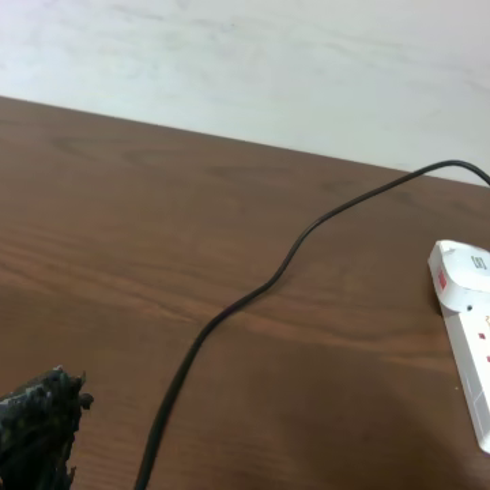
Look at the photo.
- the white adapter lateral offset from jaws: right by 6 in
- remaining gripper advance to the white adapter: 8 in
